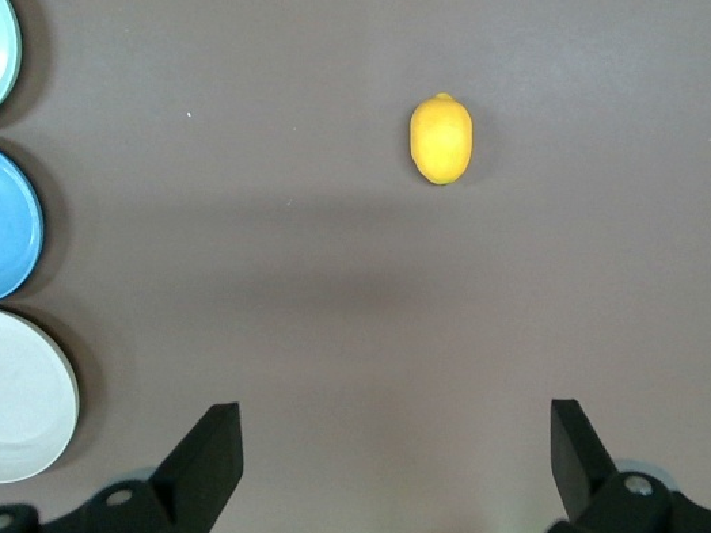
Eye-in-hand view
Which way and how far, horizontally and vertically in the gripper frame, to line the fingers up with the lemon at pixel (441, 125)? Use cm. right 2 centimeters, up 11 centimeters
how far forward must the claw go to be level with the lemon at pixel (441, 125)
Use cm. ~36 centimeters
